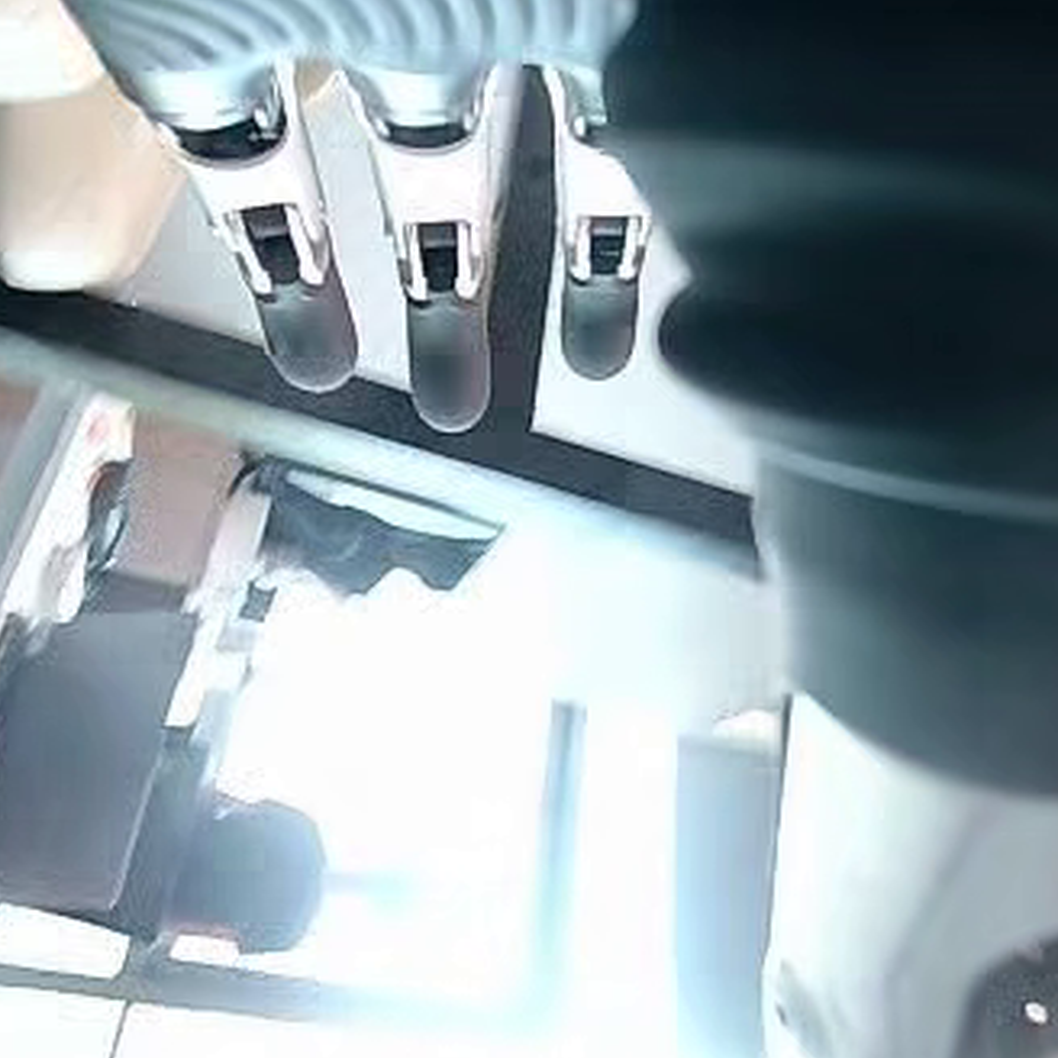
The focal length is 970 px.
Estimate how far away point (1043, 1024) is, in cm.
8.0
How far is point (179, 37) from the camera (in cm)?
7.7
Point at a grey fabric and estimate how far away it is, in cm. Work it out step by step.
Location: (43, 830)
Edges: (20, 905), (103, 613)
Apparent size = √((103 - 20)² + (905 - 613)²) = 304 px
Physical size ≈ 30.4 cm
Depth = focal length × physical size / apparent size = 970 × 30.4 / 304 = 97.0 cm
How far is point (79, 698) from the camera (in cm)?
102.5
